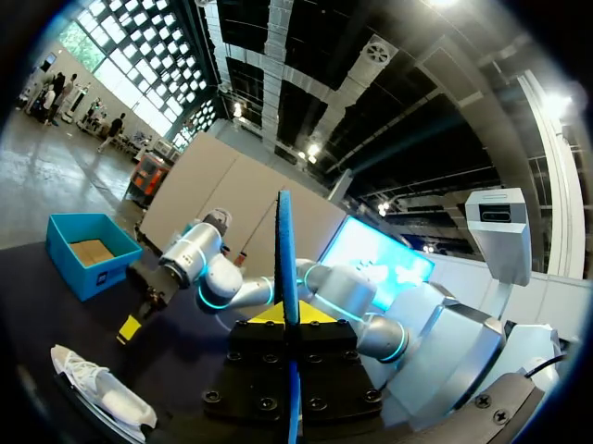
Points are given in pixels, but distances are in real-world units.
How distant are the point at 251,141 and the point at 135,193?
5709mm

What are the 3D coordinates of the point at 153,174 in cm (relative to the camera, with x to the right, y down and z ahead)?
(-298.3, -110.1, 323.1)

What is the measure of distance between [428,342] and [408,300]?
20.5 cm

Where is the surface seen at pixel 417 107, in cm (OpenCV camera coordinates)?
(273.5, -266.3, 314.6)

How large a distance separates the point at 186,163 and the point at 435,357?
298.3 centimetres

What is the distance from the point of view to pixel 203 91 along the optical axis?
19.165 feet

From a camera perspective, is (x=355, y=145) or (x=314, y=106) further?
(x=355, y=145)

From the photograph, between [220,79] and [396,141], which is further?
[220,79]

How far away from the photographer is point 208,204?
2.304m

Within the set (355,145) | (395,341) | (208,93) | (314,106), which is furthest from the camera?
(208,93)

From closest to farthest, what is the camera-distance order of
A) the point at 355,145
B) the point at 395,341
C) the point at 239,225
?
the point at 395,341
the point at 239,225
the point at 355,145

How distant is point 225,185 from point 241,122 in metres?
6.607

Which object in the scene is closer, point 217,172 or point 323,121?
point 217,172

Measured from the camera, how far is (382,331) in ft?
1.282

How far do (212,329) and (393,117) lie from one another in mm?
5256

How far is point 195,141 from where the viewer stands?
7.735 feet

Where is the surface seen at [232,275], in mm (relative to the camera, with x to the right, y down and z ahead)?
(-155, 120, 457)

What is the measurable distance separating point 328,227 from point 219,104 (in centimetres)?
802.0

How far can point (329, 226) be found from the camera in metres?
2.227

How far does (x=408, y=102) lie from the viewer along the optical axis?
3.192m

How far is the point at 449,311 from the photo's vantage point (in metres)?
0.287

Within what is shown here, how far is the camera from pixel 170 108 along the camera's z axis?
16.584 ft

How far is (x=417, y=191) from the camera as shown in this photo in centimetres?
564.1
